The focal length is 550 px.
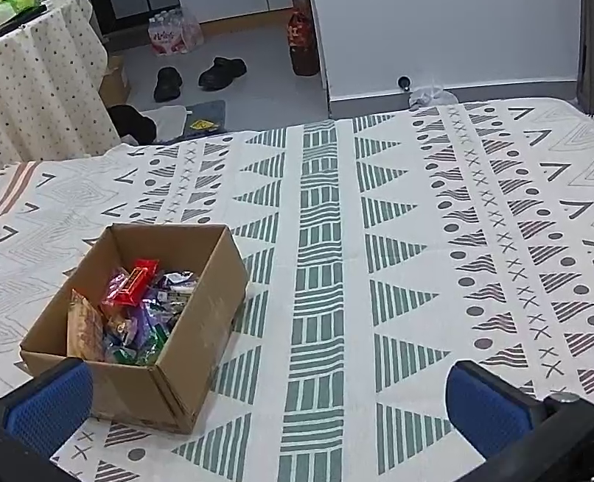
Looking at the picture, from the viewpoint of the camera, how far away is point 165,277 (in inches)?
23.04

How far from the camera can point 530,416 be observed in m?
0.095

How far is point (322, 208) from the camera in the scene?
74.4 centimetres

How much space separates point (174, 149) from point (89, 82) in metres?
0.417

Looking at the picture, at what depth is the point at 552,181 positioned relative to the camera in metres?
0.683

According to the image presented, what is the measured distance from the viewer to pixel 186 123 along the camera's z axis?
208.6 cm

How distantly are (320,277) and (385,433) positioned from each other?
0.735ft

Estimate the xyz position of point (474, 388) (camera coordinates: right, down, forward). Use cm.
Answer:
(4.0, 3.3, 11.6)

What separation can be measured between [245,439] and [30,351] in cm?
22.0

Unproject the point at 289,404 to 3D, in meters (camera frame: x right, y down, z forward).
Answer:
(-0.006, 0.152, 0.495)

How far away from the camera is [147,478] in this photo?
1.474ft

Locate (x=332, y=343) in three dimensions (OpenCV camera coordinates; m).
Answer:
(0.036, 0.103, 0.546)

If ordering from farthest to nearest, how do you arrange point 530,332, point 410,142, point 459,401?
point 410,142 → point 530,332 → point 459,401

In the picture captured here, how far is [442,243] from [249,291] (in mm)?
234

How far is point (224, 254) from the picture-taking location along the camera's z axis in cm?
54.9

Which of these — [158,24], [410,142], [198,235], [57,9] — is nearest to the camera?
[198,235]

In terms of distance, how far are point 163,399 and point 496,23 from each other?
1.699m

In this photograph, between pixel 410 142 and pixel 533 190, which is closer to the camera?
pixel 533 190

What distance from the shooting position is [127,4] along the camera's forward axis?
3.329m

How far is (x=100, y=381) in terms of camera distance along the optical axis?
445mm

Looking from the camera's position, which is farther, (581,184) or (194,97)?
(194,97)

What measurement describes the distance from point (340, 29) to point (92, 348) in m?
1.512

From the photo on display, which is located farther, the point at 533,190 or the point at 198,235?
the point at 533,190
